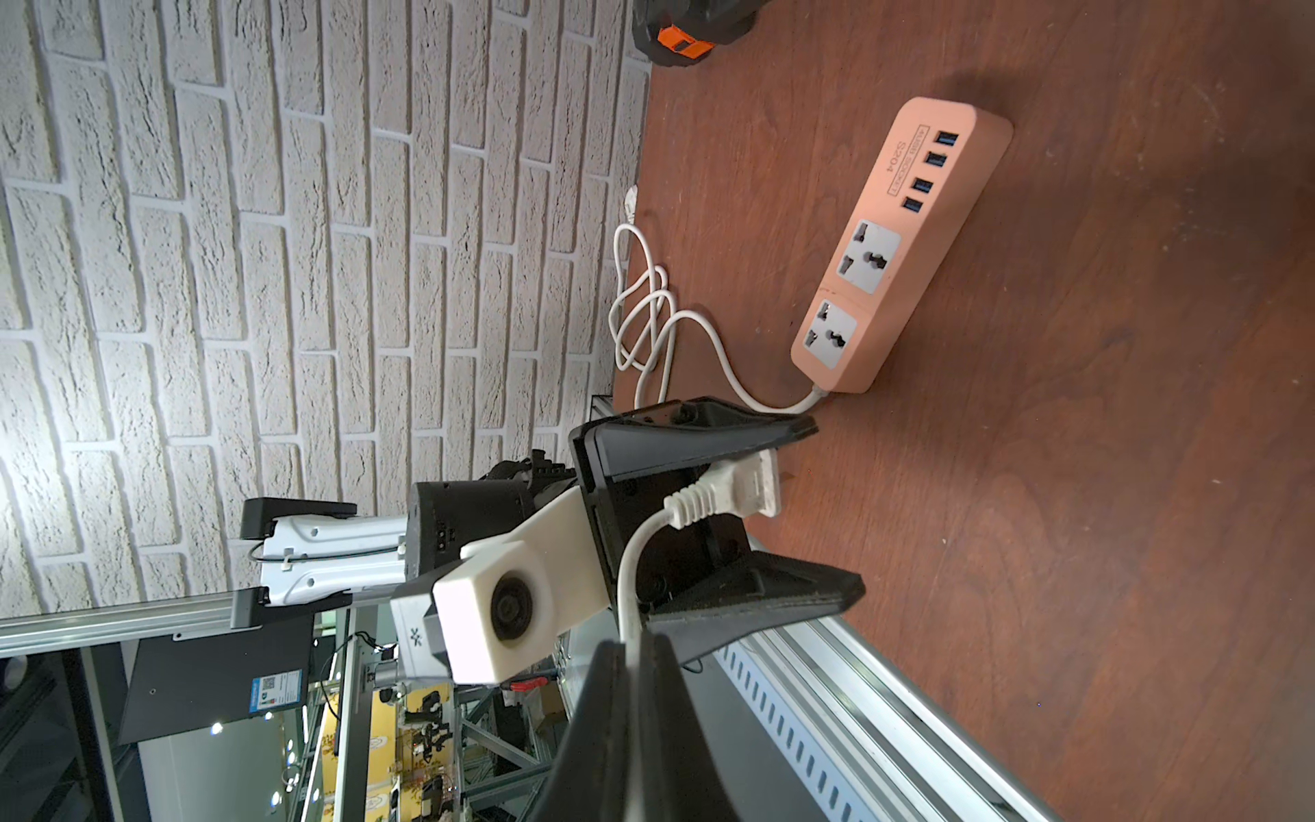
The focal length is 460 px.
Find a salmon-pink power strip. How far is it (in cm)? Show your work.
Pixel: (947, 141)
Endpoints: (849, 221), (938, 267)
Size in the image = √((938 - 849)² + (267 - 221)²) = 100 px
True size ≈ 5.6 cm
Distance from the camera = focal length · true size / size in the image = 460 · 5.6 / 100 = 25.8 cm
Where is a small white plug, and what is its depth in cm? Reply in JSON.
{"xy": [737, 486], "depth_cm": 16.1}
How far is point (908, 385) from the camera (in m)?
0.29
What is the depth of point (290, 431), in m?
0.61
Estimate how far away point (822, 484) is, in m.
0.35
